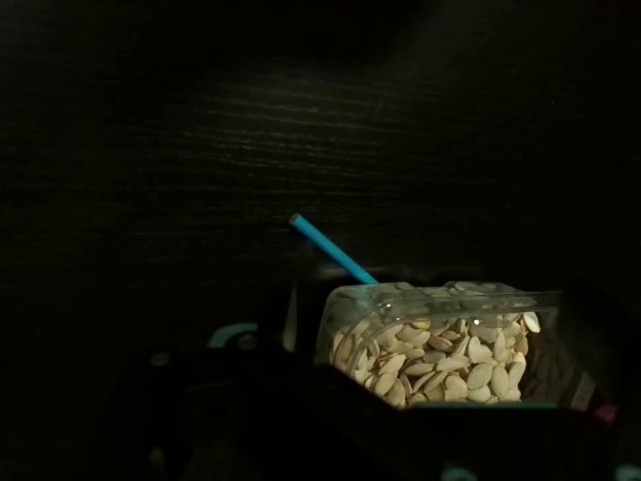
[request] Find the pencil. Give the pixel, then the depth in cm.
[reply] x=336, y=250, 28.4 cm
